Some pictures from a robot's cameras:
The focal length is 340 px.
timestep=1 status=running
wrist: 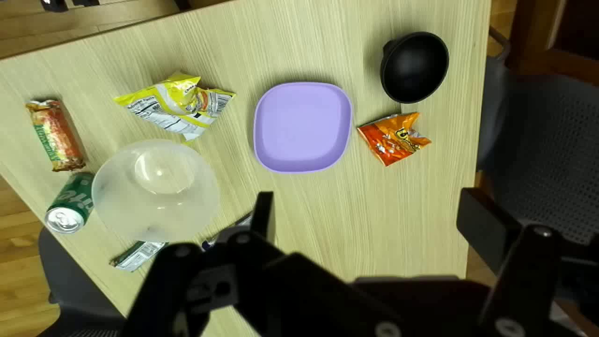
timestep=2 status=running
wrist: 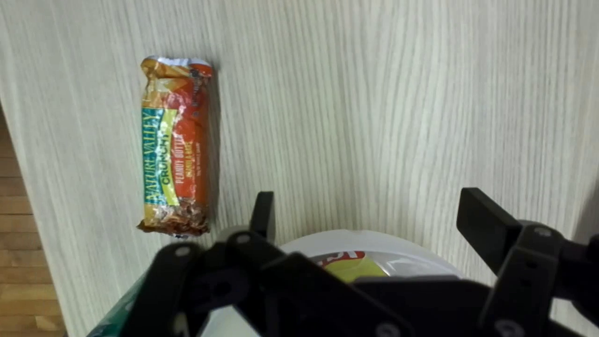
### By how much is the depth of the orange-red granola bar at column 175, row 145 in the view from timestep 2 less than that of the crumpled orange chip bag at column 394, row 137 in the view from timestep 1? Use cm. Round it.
44

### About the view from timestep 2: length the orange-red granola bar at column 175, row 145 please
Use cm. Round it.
12

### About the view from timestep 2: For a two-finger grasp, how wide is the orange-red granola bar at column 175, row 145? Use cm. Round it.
4

